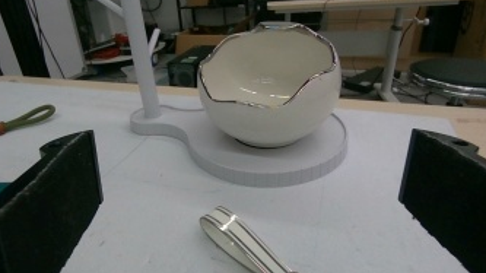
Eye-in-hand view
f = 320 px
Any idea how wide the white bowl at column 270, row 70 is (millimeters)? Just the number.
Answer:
125
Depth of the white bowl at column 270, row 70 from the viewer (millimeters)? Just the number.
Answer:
350
